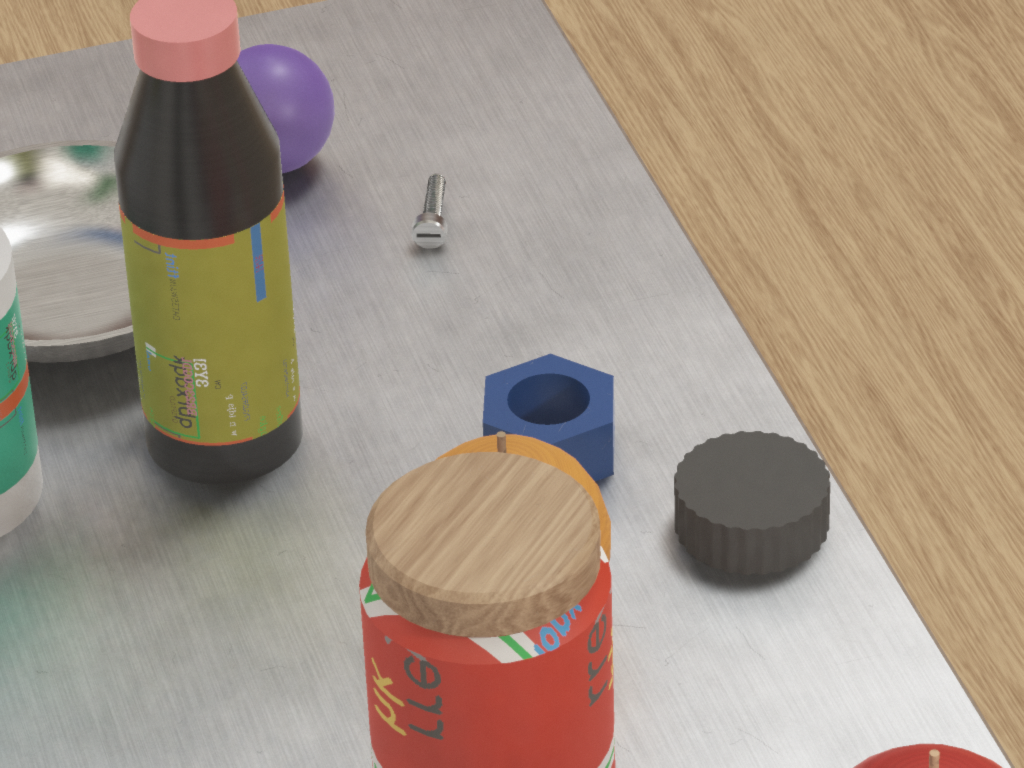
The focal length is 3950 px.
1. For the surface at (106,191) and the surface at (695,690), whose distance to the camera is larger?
surface at (106,191)
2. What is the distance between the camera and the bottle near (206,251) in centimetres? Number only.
112.7
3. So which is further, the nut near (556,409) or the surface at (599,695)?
nut near (556,409)
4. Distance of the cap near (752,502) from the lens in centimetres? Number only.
113.9
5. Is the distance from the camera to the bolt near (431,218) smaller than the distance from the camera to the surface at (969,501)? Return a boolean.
True
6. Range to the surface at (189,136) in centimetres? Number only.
111.0
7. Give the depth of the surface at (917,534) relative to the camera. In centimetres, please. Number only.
233.9
